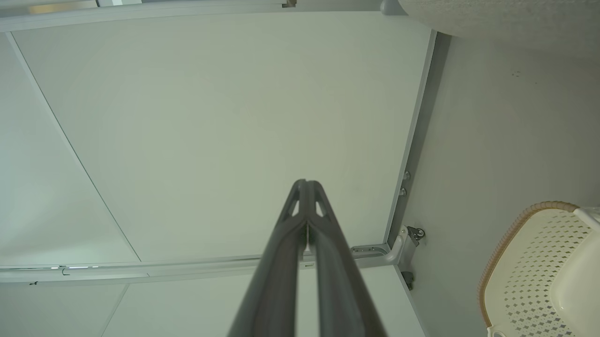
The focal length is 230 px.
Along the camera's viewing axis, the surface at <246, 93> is 71.7 cm out.
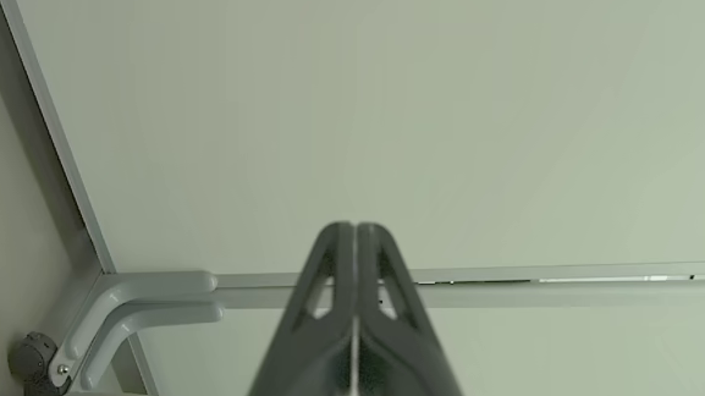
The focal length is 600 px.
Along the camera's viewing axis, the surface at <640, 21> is 69.3 cm out.
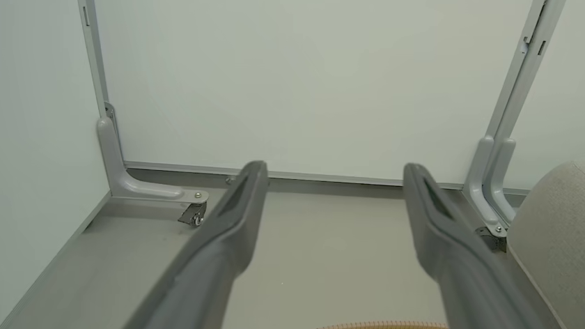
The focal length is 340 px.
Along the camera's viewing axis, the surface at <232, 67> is 79.9 cm out.
